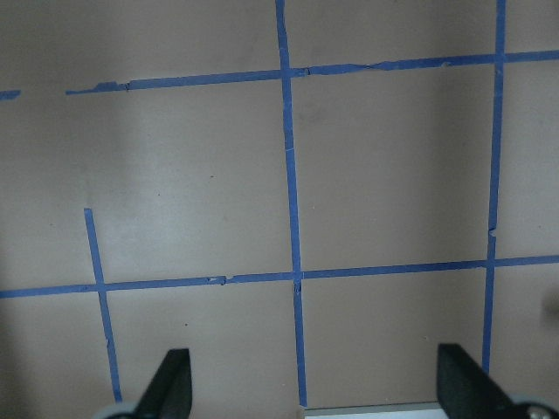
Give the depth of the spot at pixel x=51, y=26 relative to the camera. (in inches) Around 17.4 in.
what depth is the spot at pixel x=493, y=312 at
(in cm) It's 51.3 cm away.
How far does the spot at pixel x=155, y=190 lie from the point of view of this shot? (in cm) The camera is 48.0 cm from the spot at pixel x=155, y=190.
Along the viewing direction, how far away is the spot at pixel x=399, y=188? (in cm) About 48.0 cm from the camera.
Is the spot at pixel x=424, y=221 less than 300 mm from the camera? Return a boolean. False
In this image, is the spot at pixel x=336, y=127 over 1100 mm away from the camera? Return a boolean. False
